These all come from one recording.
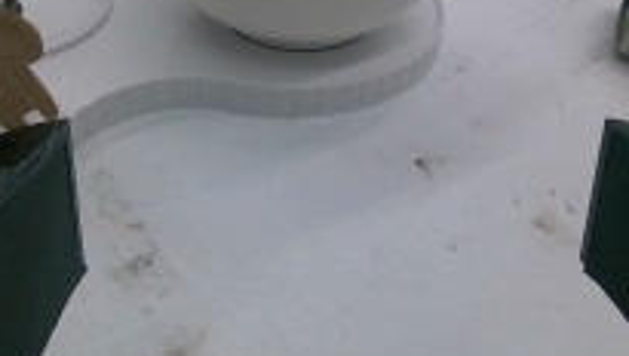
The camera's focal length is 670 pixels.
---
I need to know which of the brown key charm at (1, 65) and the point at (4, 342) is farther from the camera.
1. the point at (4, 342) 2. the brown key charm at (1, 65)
2.
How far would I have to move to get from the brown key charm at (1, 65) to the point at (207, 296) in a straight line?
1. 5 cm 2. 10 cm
2.
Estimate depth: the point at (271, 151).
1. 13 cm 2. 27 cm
2.
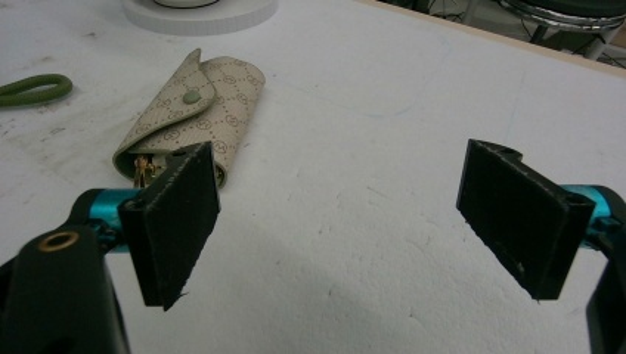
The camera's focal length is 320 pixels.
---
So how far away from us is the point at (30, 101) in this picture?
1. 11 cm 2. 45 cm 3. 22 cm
3.
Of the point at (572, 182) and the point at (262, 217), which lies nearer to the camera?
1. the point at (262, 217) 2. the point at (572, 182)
1.
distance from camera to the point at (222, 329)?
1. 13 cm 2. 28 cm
1.
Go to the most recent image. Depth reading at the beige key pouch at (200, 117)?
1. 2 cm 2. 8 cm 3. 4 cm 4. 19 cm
4.
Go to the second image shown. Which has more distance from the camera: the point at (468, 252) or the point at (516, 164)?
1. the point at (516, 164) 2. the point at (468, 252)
2.
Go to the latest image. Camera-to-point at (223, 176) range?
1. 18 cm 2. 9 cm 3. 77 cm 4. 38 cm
1.
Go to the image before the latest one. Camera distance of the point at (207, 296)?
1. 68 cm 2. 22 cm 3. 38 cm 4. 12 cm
2.
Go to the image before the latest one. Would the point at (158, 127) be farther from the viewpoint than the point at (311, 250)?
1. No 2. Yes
2.
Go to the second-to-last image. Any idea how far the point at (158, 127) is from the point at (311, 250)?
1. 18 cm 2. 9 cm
2.
